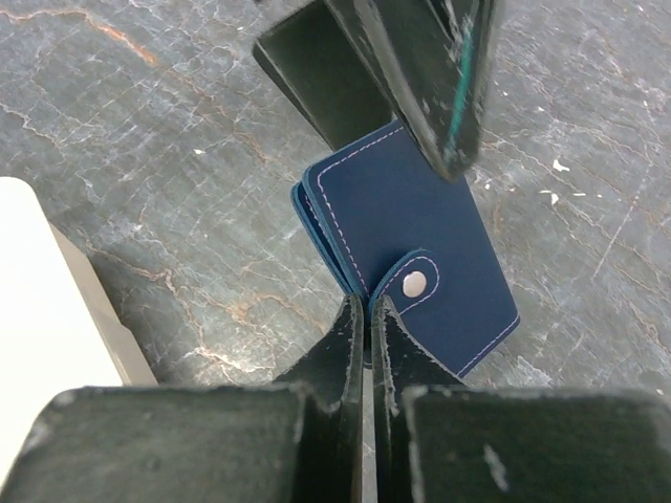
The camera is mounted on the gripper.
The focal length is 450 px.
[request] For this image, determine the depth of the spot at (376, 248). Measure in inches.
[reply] ~5.8 inches
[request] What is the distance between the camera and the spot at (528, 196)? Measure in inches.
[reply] ~10.7 inches
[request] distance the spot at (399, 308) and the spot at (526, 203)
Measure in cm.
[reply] ~16.0 centimetres
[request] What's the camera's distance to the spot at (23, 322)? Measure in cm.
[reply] ~18.1 centimetres
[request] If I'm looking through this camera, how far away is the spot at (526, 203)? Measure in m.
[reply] ~0.269 metres
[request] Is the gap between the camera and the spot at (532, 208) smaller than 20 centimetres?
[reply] Nope
